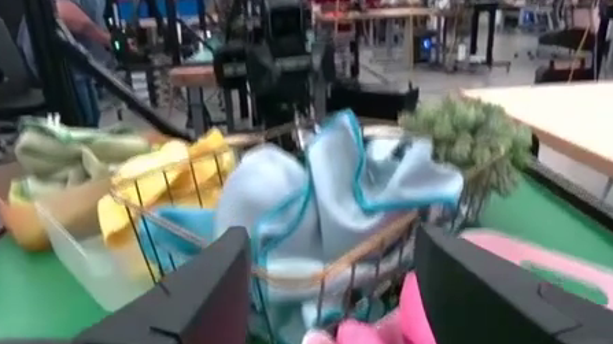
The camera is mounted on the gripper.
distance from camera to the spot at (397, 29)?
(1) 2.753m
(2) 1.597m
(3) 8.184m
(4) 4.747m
(4) 4.747m
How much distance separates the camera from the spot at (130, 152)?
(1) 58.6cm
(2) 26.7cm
(1) 58.6cm
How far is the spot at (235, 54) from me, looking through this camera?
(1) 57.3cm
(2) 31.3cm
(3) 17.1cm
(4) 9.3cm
(1) 57.3cm
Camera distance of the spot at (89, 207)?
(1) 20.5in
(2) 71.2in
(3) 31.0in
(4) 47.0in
(1) 20.5in
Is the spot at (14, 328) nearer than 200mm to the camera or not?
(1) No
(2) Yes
(1) No
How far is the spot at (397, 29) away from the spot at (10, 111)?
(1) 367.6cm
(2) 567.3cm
(1) 367.6cm
